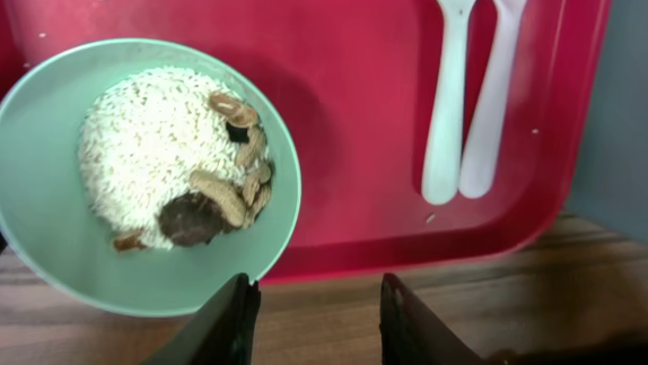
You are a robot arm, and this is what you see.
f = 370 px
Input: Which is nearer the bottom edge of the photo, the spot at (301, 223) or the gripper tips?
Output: the gripper tips
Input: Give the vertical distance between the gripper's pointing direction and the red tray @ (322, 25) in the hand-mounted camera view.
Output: up: 0.053 m
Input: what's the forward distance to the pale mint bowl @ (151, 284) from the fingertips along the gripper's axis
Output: 0.062 m
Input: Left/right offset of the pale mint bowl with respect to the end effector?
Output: left: 0.081 m
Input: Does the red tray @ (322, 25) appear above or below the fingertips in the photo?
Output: above
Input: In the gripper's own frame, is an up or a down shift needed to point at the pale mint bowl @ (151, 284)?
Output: down
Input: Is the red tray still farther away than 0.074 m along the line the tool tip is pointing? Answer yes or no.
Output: yes
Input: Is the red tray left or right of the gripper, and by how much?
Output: right: 0.002 m
